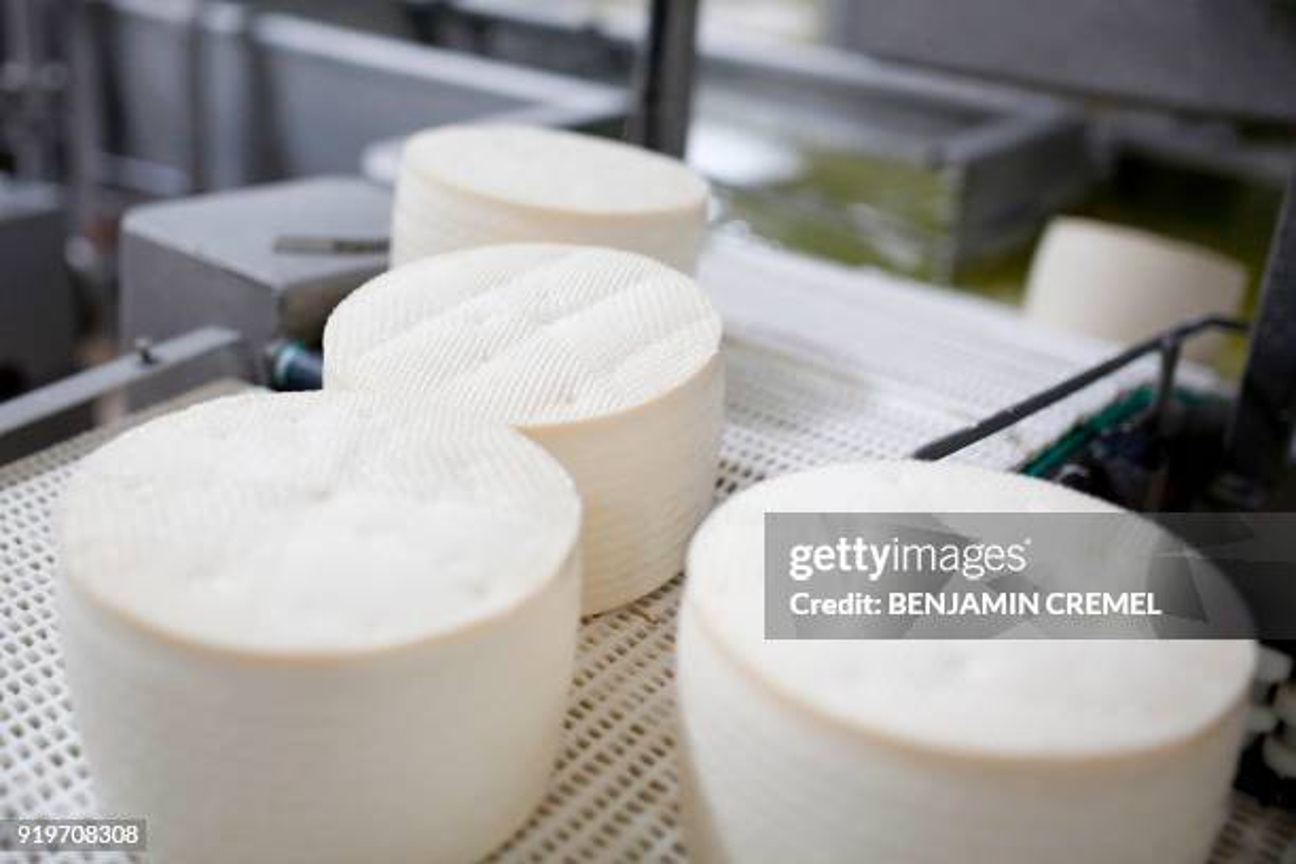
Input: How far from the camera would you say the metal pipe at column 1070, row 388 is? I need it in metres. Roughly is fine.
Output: approximately 1.04m
